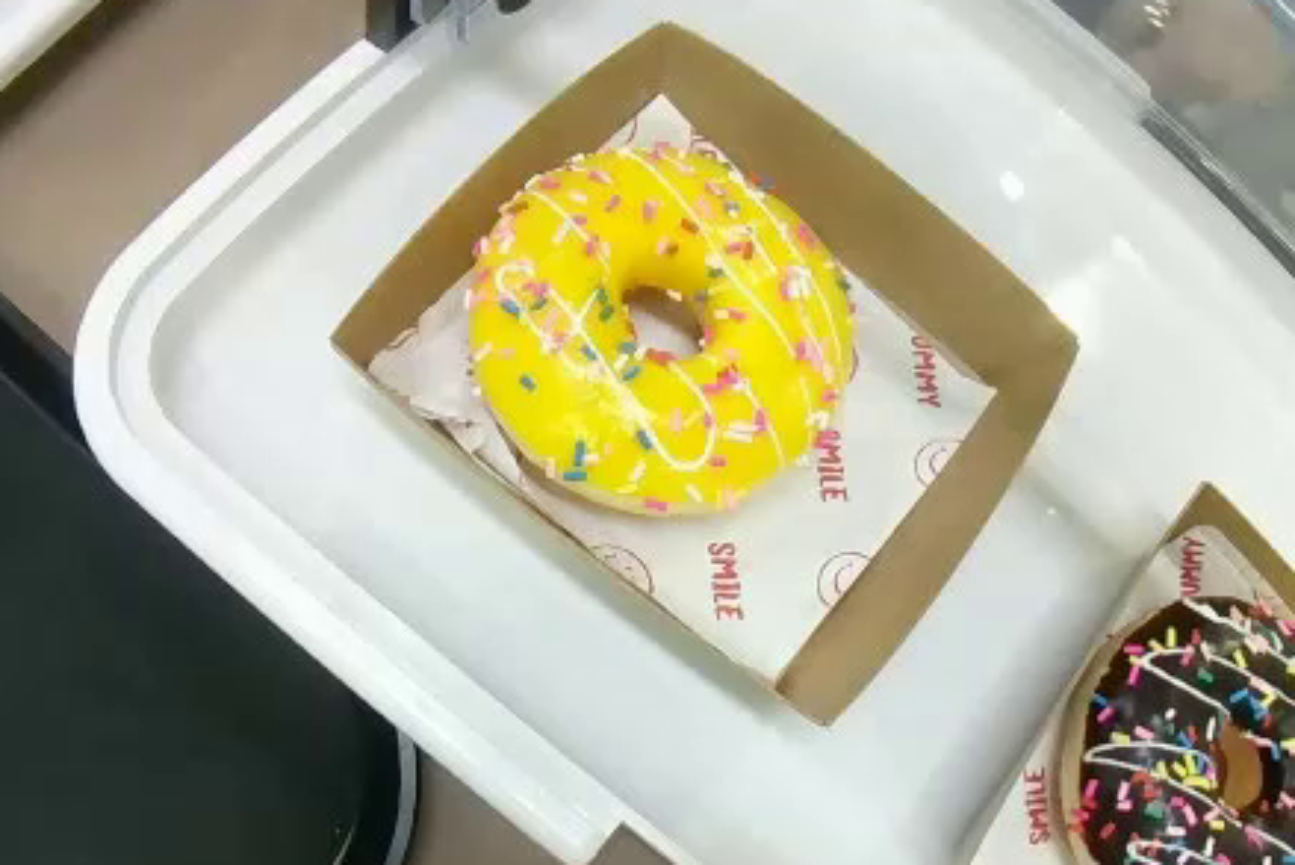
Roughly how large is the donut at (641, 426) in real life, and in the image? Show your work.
Real span ≈ 8.7 cm
Edges: (555, 172), (761, 482)
Span in pixels = √((761 − 555)² + (482 − 172)²) = 372 px
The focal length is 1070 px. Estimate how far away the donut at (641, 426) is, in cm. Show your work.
Distance from the camera = focal length × real span / span in pixels = 1070 × 8.7 / 372 = 25.0 cm
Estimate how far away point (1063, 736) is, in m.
0.252
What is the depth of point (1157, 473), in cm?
29.0
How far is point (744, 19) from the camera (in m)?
0.296
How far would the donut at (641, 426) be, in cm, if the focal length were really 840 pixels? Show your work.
Distance from the camera = focal length × real span / span in pixels = 840 × 8.7 / 372 = 19.6 cm
